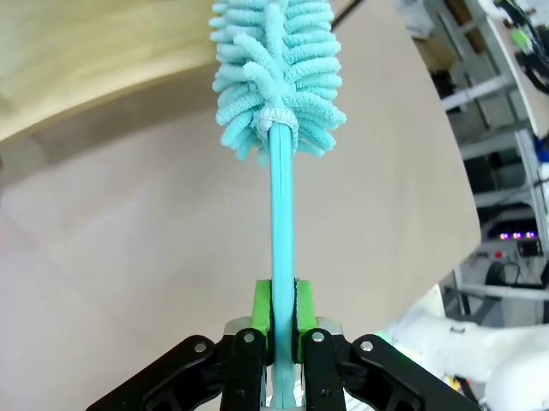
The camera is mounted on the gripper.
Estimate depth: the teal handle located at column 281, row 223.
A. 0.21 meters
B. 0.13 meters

B.

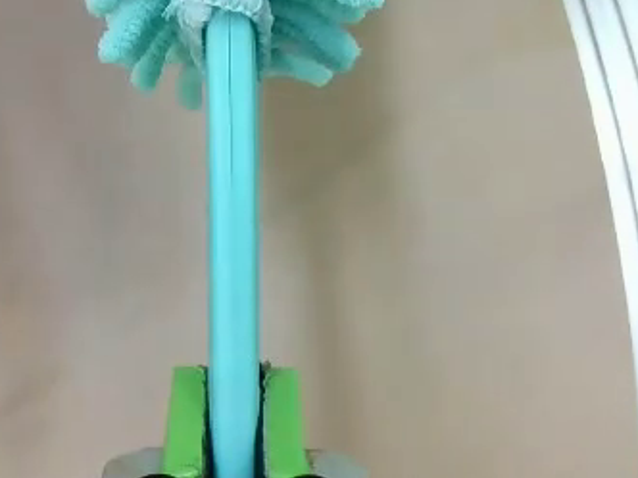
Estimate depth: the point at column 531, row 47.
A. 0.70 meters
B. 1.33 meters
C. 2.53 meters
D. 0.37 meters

D.

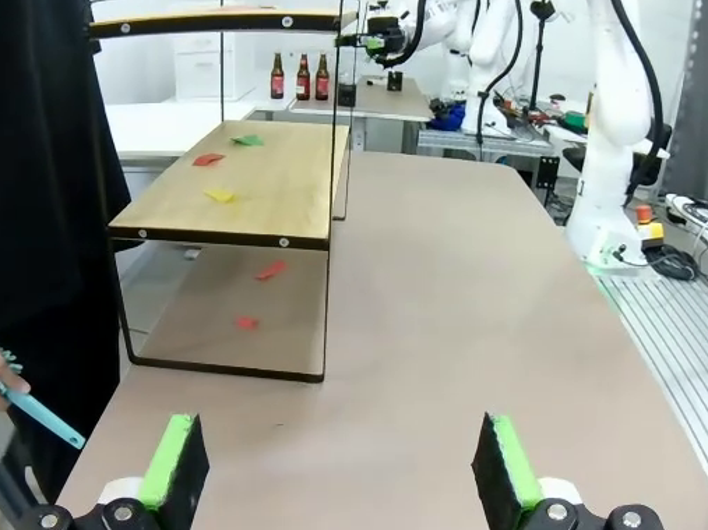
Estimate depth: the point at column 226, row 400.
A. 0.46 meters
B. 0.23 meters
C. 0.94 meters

A.

